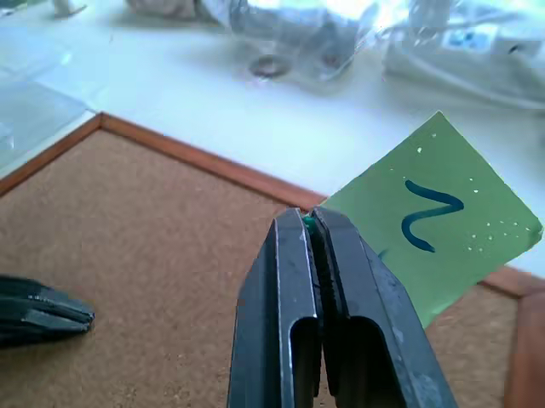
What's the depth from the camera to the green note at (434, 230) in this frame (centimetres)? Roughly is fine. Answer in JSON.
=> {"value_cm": 11}
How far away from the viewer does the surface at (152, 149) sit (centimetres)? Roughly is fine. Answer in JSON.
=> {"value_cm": 31}
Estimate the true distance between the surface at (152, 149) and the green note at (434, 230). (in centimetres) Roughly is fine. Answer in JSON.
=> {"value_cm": 26}
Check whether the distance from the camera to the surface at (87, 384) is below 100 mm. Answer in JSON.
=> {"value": false}
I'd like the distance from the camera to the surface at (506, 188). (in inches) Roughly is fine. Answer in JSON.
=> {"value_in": 4}
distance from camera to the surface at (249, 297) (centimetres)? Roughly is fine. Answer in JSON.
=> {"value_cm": 7}
